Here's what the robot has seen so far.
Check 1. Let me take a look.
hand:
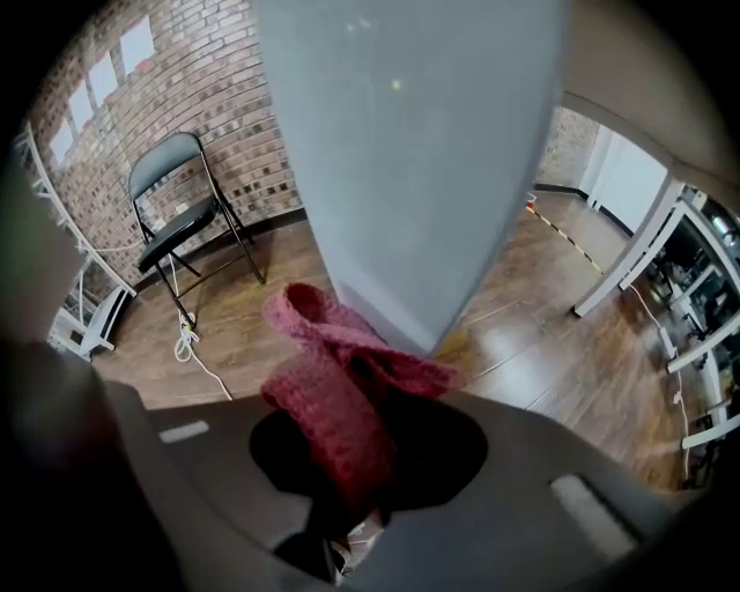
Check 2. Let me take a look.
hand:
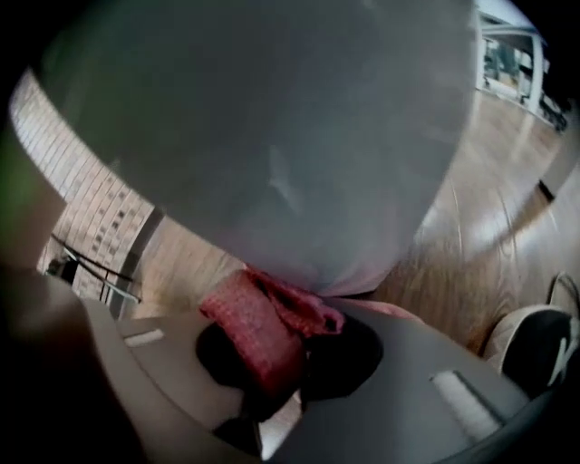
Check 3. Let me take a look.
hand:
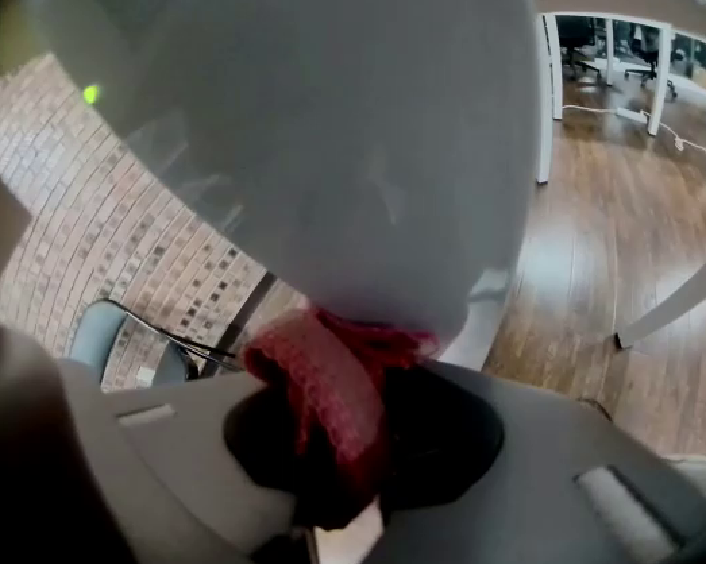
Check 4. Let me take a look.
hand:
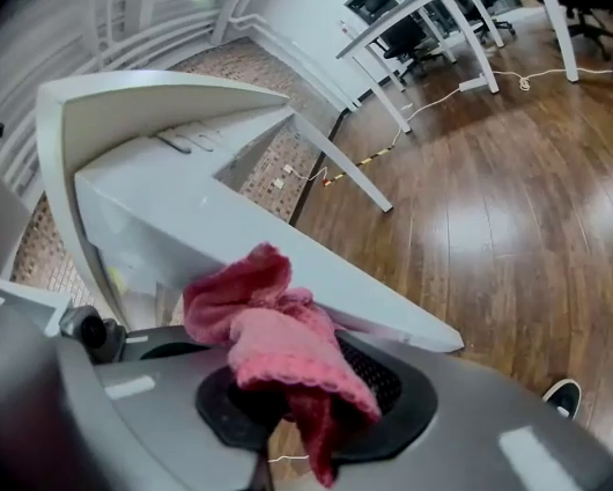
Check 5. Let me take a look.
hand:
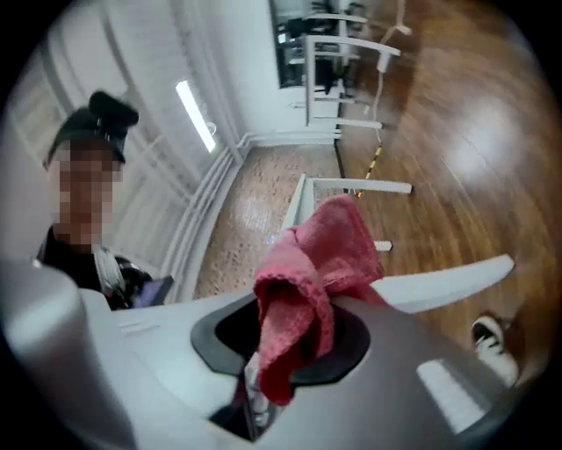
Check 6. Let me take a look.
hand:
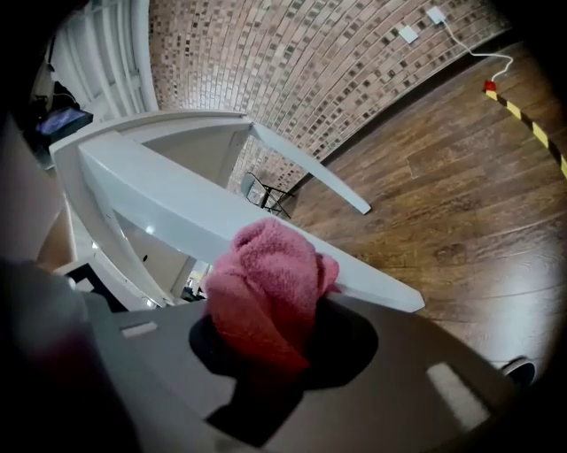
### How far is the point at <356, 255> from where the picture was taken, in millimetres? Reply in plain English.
About 600 millimeters from the camera.

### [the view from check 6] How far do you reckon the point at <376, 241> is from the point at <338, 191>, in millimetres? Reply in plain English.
Around 286 millimeters.

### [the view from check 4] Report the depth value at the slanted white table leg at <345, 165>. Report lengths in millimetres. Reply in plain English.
I'd say 749 millimeters.

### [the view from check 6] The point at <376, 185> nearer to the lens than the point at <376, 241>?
No

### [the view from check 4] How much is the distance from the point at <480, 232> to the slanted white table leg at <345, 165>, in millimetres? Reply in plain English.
Around 626 millimeters.

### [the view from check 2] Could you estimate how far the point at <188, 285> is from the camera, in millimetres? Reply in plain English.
241 millimeters.

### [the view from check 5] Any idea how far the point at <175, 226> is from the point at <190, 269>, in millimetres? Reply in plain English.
approx 774 millimeters

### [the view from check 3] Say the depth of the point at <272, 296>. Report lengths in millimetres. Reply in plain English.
The camera is 1177 millimeters from the point at <272, 296>.

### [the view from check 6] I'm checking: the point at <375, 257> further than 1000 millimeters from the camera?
No

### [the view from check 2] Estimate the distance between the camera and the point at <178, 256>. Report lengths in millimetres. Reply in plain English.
It's 330 millimeters away.

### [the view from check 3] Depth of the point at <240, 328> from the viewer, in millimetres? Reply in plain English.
It's 1169 millimeters away.

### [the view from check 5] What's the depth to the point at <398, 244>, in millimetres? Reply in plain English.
The camera is 824 millimeters from the point at <398, 244>.

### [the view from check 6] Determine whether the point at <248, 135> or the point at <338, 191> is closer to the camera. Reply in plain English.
That would be the point at <248, 135>.

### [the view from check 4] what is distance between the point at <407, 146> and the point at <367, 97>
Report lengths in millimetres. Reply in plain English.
That's roughly 2404 millimeters.

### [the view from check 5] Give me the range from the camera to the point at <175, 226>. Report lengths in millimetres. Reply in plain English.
Approximately 1876 millimeters.

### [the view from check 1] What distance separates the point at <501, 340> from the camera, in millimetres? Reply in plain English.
The point at <501, 340> sits about 505 millimeters away.

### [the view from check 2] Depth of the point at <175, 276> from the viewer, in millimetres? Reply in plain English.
The camera is 287 millimeters from the point at <175, 276>.

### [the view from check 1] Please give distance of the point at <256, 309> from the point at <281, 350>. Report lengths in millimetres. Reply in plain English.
About 250 millimeters, straight-line.

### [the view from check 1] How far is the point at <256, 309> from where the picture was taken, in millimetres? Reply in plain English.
I'd say 654 millimeters.

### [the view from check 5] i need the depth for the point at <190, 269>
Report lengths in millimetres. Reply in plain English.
I'd estimate 1842 millimeters.

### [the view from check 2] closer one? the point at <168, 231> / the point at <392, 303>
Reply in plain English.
the point at <392, 303>

